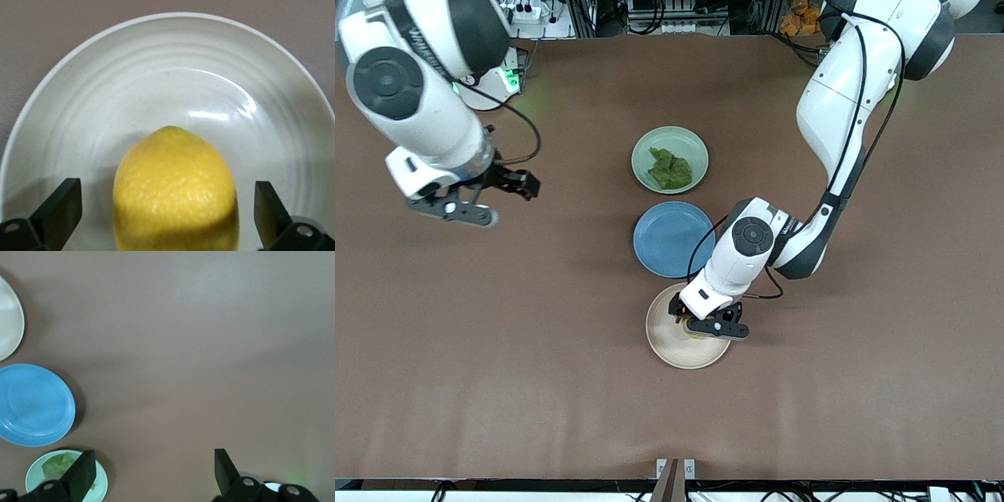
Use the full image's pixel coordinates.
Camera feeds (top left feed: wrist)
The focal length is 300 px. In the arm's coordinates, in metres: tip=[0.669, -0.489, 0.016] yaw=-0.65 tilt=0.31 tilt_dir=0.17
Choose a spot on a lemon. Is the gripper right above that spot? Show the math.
Lemon: pixel (174, 194)
Where the gripper would land: (168, 194)
Error right in the picture ≈ -0.004 m
Error up in the picture ≈ 0.011 m
Picture right, in the arm's axes = (cos(yaw), sin(yaw)) = (cos(-0.65), sin(-0.65)) = (0.796, -0.605)
Picture up, in the arm's axes = (-sin(yaw), cos(yaw)) = (0.605, 0.796)
Move = error right × picture right + error up × picture up = -0.004 × (0.796, -0.605) + 0.011 × (0.605, 0.796) = (0.003, 0.011) m
New position = tip + move = (0.669, -0.489) + (0.003, 0.011) = (0.672, -0.478) m
Distance to move = √(0.003² + 0.011²) = 0.011 m
Lined up (within 0.02 m)? 0.011 < 0.02, so yes
